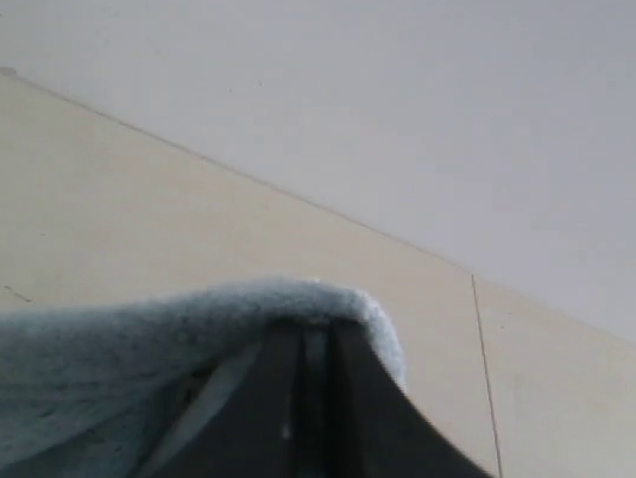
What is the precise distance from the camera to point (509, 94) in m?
0.566

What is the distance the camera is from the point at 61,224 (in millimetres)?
535

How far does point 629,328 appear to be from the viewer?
32.55 inches

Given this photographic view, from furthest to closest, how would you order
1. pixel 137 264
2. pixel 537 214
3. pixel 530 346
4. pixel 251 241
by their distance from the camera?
pixel 530 346 → pixel 537 214 → pixel 251 241 → pixel 137 264

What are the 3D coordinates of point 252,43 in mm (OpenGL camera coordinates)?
(-63, 188, -554)

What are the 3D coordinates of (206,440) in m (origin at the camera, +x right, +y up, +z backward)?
(-0.014, -0.025, -0.076)

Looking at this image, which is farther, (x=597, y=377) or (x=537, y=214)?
(x=597, y=377)

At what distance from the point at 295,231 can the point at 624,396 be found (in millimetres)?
478

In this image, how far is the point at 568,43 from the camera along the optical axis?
519mm

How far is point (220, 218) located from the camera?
62.8 cm

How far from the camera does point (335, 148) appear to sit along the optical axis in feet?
2.098

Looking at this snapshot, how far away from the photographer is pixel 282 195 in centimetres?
69.6

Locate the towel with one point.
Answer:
(84, 351)

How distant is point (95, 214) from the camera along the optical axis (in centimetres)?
55.8

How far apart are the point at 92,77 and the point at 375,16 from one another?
299 millimetres

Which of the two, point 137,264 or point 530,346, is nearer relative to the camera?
point 137,264

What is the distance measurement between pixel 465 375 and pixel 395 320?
0.318 ft

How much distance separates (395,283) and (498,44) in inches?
11.56
